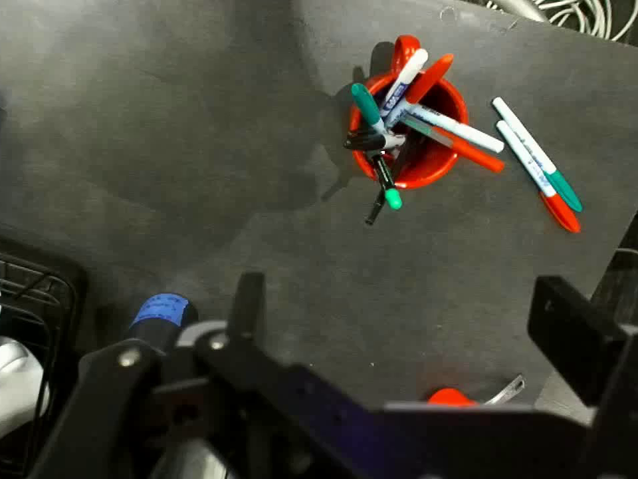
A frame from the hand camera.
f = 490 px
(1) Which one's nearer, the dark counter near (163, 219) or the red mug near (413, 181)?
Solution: Pretty sure it's the red mug.
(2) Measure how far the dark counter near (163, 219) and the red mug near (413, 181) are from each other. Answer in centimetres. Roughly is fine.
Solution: It's about 25 centimetres.
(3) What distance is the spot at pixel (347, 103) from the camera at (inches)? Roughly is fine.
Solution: Maybe 18 inches.
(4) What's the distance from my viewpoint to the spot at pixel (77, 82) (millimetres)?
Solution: The spot at pixel (77, 82) sits about 433 millimetres away.
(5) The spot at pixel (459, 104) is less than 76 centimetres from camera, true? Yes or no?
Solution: Yes
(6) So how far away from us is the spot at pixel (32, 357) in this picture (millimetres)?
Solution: Its depth is about 453 millimetres.
